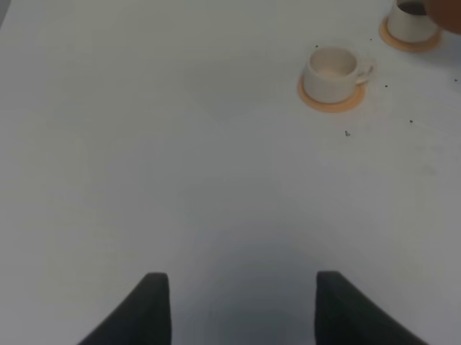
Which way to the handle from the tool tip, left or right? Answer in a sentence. The lateral correction needed for the handle is to the right.
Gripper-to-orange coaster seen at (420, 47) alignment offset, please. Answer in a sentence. The planar move that aligns the end effector with the orange coaster seen at (420, 47) is 16.8 cm to the right and 2.6 cm up.
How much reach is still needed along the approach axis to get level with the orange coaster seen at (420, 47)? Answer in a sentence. Along the tool axis, the orange coaster seen at (420, 47) sits beyond the tool tip by 31.4 cm.
